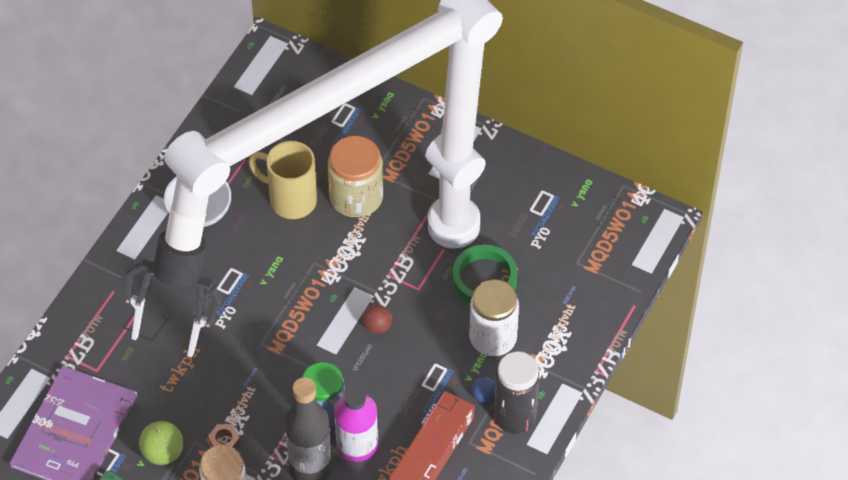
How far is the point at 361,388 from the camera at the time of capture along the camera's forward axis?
3.674 meters

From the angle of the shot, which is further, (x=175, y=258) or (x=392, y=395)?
(x=392, y=395)

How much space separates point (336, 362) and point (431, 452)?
0.220 meters

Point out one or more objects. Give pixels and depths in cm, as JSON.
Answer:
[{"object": "bottle", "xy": [307, 434], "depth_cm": 346.5}, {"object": "jar", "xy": [516, 392], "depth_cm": 353.0}]

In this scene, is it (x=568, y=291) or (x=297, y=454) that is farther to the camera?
(x=568, y=291)

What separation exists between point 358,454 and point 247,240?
1.348 feet

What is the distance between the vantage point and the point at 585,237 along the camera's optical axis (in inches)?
150.21

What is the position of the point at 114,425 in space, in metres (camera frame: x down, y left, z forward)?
(0.265, 0.442, 3.627)

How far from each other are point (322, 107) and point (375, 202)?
493mm

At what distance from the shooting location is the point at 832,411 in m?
4.394

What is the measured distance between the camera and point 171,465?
3.605 metres

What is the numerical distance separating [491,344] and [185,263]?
0.523m

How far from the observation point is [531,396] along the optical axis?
3.550m

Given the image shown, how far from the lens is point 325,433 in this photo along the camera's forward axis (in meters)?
3.486

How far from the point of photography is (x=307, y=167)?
3.819 metres

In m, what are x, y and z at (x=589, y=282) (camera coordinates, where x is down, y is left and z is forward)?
(0.063, -0.246, 3.772)

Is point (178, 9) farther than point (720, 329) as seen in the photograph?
Yes

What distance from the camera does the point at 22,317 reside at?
4.492 metres
